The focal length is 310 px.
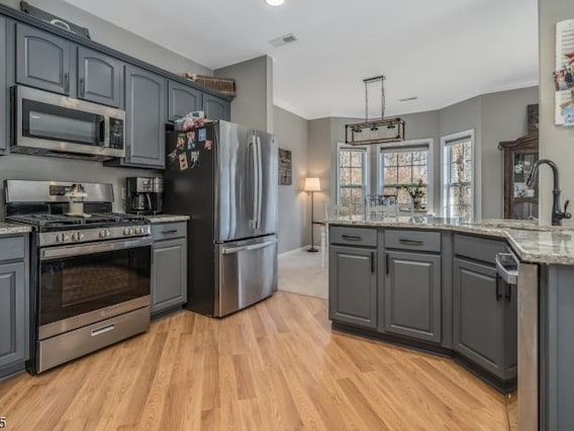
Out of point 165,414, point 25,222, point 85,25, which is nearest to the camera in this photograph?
point 165,414

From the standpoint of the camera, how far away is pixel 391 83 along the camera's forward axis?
195 inches

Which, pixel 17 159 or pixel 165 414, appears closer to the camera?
pixel 165 414

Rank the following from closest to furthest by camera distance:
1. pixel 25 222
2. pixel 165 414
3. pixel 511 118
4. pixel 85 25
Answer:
pixel 165 414 → pixel 25 222 → pixel 85 25 → pixel 511 118

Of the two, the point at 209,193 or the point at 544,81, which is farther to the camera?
the point at 209,193

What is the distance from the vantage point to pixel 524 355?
43.6 inches

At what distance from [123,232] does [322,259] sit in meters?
3.34

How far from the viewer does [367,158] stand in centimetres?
691

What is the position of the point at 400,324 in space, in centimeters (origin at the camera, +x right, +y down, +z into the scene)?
(83, 80, 234)

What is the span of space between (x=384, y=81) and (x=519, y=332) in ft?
14.7

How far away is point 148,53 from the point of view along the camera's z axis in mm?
3303

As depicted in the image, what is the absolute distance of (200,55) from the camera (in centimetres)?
368

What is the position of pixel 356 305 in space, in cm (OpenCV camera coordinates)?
(55, 71, 252)

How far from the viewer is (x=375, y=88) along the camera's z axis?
518 centimetres

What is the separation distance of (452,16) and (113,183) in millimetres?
3644

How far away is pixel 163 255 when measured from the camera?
2.81 metres

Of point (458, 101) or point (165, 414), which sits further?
point (458, 101)

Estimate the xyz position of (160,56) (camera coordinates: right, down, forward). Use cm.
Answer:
(-141, -176, 343)

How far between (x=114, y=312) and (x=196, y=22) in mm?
2707

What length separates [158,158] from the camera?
10.1ft

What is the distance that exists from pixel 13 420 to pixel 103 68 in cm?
250

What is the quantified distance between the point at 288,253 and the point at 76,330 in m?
4.34

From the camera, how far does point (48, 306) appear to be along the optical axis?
1.94 metres
